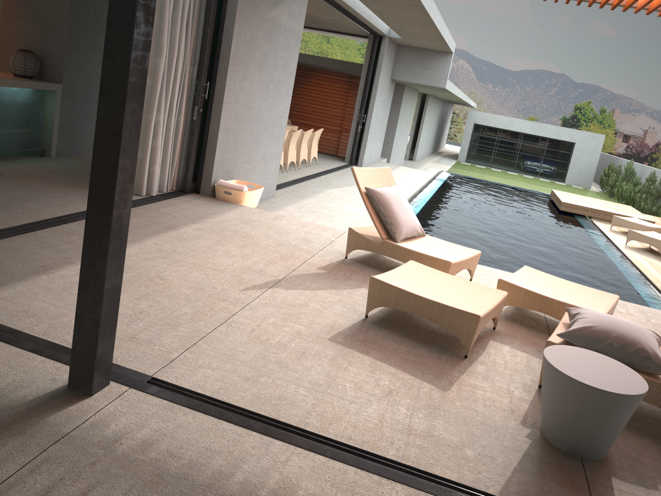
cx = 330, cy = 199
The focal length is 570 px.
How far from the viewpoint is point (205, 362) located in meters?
2.91

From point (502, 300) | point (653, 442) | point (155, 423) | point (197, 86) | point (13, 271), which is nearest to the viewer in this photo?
point (155, 423)

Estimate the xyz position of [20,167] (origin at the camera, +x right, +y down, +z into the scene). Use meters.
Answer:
(-3.38, -0.35, 6.22)

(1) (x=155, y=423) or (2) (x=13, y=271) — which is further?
(2) (x=13, y=271)

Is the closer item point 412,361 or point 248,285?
point 412,361

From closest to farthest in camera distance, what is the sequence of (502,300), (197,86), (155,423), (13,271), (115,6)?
(115,6), (155,423), (13,271), (502,300), (197,86)

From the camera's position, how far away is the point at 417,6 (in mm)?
8985

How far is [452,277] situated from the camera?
423cm

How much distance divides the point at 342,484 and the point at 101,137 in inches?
63.9

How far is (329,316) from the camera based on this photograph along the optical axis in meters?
3.79

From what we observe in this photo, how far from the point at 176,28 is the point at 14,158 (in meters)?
2.55

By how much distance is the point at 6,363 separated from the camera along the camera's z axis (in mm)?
2532

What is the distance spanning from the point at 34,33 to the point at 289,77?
328cm

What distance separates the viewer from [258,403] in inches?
103

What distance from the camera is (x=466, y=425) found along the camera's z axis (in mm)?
2777

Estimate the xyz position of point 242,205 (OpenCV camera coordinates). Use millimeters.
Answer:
(-1018, 57, 6594)

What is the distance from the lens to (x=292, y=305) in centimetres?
387

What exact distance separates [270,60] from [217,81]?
1212mm

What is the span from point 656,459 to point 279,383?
1888 millimetres

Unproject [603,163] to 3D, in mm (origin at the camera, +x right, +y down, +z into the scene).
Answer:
(15573, -2071, 32496)

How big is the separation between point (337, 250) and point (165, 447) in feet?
10.9

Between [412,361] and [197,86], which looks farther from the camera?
[197,86]

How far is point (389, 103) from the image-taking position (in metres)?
16.1
